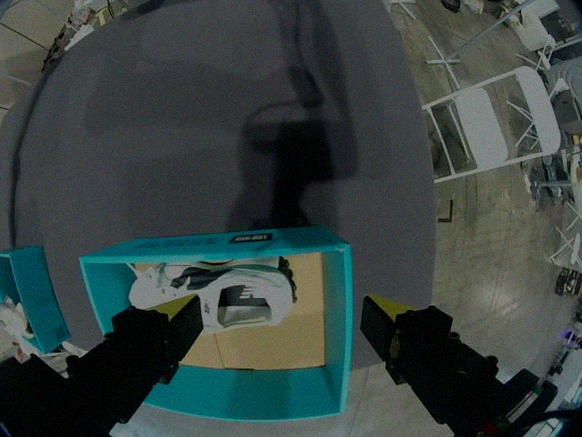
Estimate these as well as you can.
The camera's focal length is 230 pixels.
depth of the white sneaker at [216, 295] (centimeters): 26.8
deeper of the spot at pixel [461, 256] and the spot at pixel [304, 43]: spot at pixel [461, 256]
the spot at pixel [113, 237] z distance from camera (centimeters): 35.3
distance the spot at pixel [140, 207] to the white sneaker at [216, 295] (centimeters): 23.3
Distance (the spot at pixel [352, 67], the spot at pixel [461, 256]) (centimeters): 152.8
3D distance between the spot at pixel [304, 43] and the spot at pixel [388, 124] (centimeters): 22.3
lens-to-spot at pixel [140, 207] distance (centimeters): 35.1
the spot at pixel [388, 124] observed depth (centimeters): 36.1
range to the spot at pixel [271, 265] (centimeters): 33.6
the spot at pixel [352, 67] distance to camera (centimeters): 34.7
